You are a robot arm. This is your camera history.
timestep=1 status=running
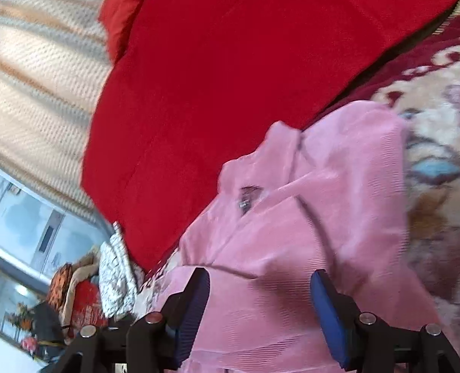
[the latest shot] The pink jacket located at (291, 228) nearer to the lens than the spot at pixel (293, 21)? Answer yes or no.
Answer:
yes
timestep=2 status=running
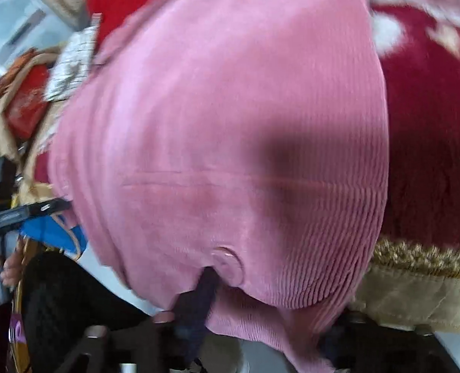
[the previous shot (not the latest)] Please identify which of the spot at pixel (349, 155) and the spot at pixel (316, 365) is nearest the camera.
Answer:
the spot at pixel (316, 365)
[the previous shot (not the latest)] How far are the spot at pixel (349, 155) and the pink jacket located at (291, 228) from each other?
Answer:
7.4 cm
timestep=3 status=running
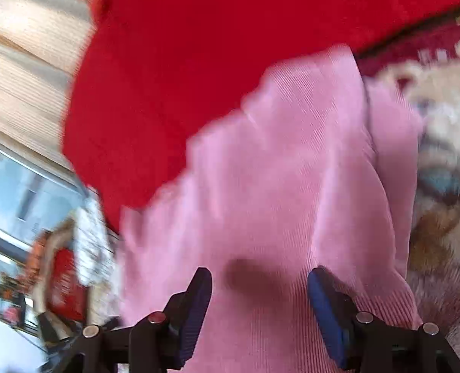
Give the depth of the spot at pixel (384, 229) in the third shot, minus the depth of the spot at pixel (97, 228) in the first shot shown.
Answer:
-123.3 cm
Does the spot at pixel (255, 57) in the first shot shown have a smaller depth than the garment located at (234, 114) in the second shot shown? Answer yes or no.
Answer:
no
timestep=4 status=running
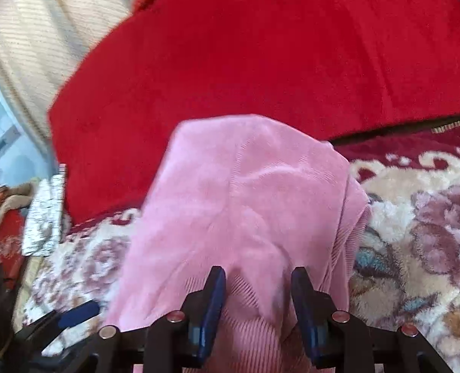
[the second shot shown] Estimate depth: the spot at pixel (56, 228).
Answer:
87.6 cm
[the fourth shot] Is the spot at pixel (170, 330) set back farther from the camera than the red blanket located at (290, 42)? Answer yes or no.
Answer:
no
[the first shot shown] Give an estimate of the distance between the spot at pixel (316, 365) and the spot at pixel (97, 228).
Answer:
153.4 cm
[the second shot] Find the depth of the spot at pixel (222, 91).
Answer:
8.2 cm
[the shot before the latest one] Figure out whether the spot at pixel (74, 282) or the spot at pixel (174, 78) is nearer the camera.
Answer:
the spot at pixel (174, 78)
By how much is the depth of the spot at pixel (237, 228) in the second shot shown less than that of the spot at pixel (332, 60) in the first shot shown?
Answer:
20.2 cm
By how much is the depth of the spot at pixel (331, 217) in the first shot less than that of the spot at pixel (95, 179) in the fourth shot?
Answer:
45.2 cm
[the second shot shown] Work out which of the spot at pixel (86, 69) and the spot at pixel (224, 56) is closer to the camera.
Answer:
the spot at pixel (224, 56)
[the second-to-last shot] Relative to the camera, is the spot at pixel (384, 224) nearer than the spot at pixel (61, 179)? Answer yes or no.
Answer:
yes
